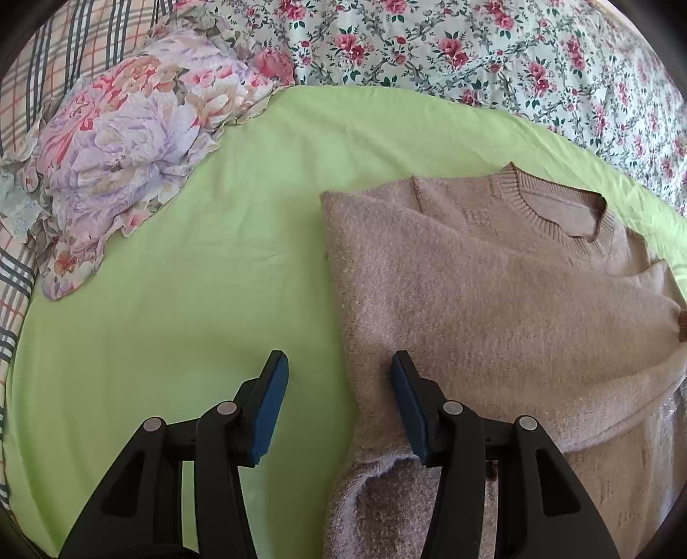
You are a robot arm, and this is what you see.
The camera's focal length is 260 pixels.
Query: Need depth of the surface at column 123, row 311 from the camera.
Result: 14.6 cm
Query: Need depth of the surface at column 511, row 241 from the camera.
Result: 16.9 cm
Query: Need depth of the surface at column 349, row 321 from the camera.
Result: 12.9 cm
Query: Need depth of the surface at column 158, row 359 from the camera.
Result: 12.8 cm
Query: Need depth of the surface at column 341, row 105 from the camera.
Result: 27.9 cm
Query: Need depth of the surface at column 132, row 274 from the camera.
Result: 16.7 cm
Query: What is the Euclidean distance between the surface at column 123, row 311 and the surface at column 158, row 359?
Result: 5.9 cm
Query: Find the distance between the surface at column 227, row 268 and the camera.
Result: 17.0 cm
